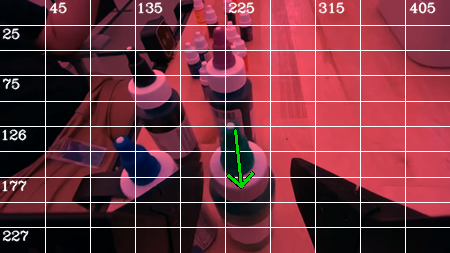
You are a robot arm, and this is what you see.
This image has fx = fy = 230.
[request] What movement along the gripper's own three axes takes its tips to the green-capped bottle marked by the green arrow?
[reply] 0.4 centimeters to the left, 0.5 centimeters down and 0.9 centimeters back
